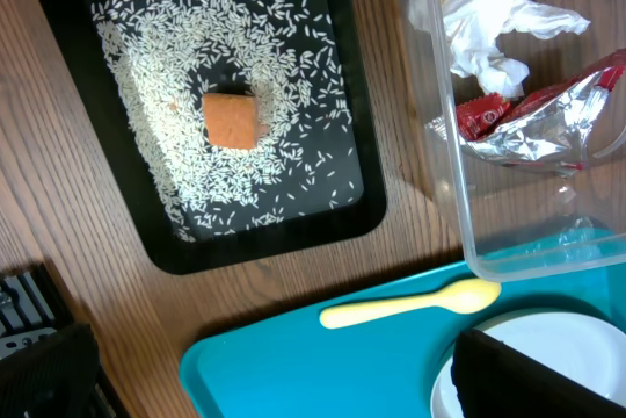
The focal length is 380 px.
how far is the black tray at (180, 257) in front of gripper along the direction its pointing
[a] 11.3 cm
[b] 19.5 cm
[b]
What's the sideways correction so the jaws line up with the black tray at (180, 257)?
[a] 8.0 cm to the left
[b] 8.0 cm to the right
[a]
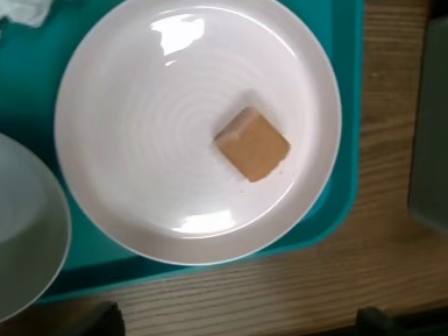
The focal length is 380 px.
how far is the white bowl at (200, 50) in front of gripper along the direction its pointing
[a] 8.7 cm
[b] 1.9 cm
[c] 4.1 cm
[d] 18.7 cm
[d]
What's the sideways correction so the jaws line up with the white bowl at (200, 50)?
[a] 2.5 cm to the left
[b] 2.5 cm to the right
[a]
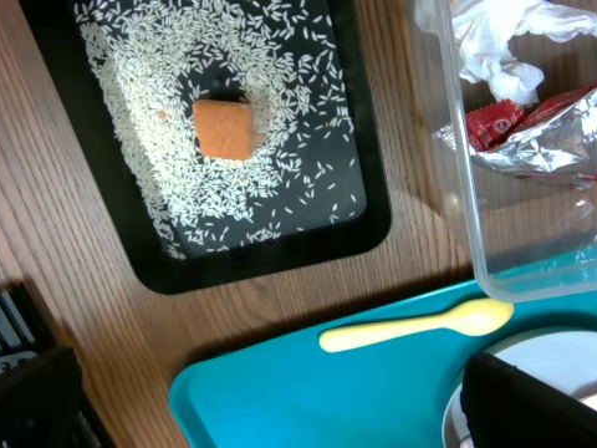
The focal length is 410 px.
how far is the black tray at (169, 275) in front of gripper along the direction its pointing
[a] 71.5 cm
[b] 19.5 cm
[c] 37.3 cm
[b]
What's the sideways correction so the jaws line up with the orange cube at (223, 118)?
[a] 3.2 cm to the right
[b] 3.2 cm to the left
[b]
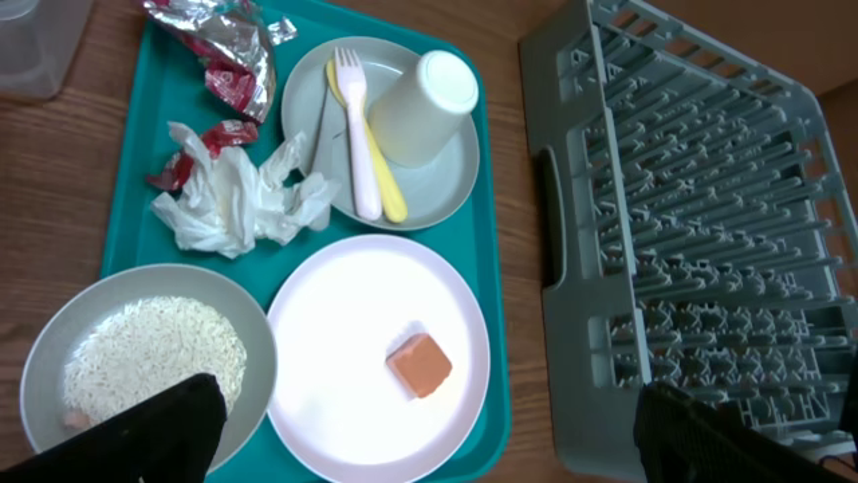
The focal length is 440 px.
how far is the white cup at (418, 113) in front of gripper along the direction its pointing
[a] 17.8 cm
[b] 28.3 cm
[b]
What's the sideways correction so the jaws line up with the napkin at (236, 207)?
[a] 12.4 cm to the right
[b] 12.4 cm to the left
[b]
